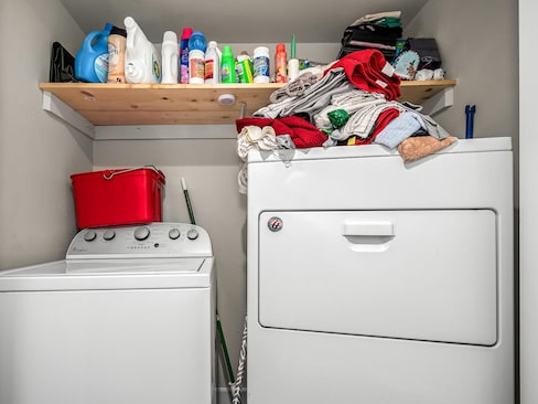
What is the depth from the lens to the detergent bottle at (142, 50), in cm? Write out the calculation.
Opposite edges: (131, 16), (132, 83)
Physical span across the view ≈ 32.9 cm
Apparent span = √((132 - 131)² + (83 - 16)²) = 67 px
Focal length ≈ 280 px
Distance from the camera = focal length · physical span / apparent span = 280 · 32.9 / 67 = 137.5 cm
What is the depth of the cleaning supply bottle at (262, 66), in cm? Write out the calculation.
Opposite edges: (260, 46), (261, 83)
Physical span across the view ≈ 19.1 cm
Apparent span = √((261 - 260)² + (83 - 46)²) = 37 px
Distance from the camera = focal length · physical span / apparent span = 280 · 19.1 / 37 = 144.5 cm
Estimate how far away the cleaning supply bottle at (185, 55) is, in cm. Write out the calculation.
Opposite edges: (186, 27), (182, 83)
Physical span across the view ≈ 28.8 cm
Apparent span = √((186 - 182)² + (83 - 27)²) = 56 px
Distance from the camera = focal length · physical span / apparent span = 280 · 28.8 / 56 = 144.0 cm
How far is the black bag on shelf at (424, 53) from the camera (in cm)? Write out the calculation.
Opposite edges: (405, 49), (439, 49)
Physical span across the view ≈ 17.6 cm
Apparent span = 439 - 405 = 34 px
Distance from the camera = focal length · physical span / apparent span = 280 · 17.6 / 34 = 144.9 cm
